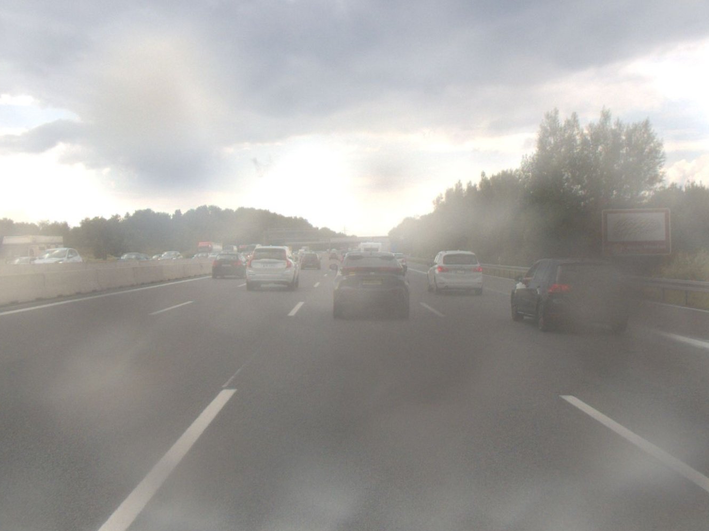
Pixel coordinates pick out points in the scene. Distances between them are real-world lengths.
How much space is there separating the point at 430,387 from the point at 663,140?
44021 millimetres

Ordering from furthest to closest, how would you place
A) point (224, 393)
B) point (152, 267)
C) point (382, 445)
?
point (152, 267), point (224, 393), point (382, 445)

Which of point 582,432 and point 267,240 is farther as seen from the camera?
point 267,240

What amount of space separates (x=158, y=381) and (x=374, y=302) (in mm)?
9146

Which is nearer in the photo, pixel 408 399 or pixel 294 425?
pixel 294 425

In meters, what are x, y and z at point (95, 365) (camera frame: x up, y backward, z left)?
(-1.26, -11.41, 3.42)

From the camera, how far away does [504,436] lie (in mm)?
7193

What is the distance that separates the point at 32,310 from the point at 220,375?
43.6ft

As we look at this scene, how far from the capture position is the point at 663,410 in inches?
331

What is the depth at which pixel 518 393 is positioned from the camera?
944cm

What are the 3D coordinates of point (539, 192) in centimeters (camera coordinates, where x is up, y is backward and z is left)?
(425, -5262, -1130)

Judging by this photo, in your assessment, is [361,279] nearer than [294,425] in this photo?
No

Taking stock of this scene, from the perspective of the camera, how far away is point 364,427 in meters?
7.49

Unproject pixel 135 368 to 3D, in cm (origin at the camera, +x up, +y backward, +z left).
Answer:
(-126, -1104, 280)

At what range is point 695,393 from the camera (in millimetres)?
9402

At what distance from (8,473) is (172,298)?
70.4 feet

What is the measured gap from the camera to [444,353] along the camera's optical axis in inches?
514

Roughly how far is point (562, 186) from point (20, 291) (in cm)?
3523

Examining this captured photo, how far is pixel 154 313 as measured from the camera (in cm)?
2080

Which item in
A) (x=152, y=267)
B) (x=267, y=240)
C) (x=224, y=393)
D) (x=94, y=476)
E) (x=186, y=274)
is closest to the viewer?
(x=94, y=476)

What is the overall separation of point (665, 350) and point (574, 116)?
149 ft

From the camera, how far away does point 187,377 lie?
10.3 meters

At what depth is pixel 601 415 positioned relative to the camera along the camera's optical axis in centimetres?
807
